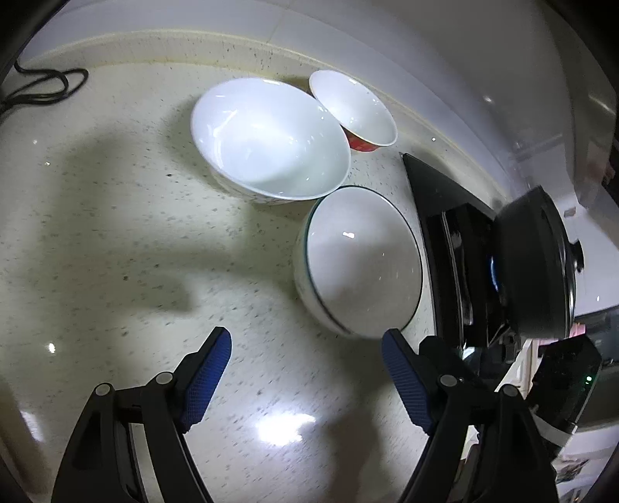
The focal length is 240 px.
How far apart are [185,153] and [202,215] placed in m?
0.06

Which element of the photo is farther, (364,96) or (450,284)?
(450,284)

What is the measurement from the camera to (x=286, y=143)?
19.1 cm

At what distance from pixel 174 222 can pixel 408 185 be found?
28.5 cm

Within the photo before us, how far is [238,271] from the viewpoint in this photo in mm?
157

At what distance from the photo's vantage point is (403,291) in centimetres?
16.9

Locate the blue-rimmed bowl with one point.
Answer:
(360, 259)

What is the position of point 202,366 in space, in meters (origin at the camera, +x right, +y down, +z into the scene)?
(-0.037, 0.037, 0.074)

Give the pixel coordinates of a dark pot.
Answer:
[538,263]

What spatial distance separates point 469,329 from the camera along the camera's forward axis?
0.27 m

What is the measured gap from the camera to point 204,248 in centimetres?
14.8

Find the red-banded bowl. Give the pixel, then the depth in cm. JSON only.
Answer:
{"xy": [354, 112], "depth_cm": 22.6}

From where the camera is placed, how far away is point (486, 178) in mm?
468

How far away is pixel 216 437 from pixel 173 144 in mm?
216

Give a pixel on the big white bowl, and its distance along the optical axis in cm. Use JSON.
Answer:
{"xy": [271, 139], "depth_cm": 18.9}

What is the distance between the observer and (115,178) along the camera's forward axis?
122 millimetres

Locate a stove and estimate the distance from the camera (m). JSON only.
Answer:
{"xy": [457, 240], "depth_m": 0.290}

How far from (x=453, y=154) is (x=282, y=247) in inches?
17.10

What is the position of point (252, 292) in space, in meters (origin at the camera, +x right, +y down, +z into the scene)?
(-0.036, 0.019, 0.159)

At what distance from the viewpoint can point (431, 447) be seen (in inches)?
1.64

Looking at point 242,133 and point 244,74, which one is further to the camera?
point 244,74

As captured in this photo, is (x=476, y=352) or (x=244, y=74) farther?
(x=476, y=352)
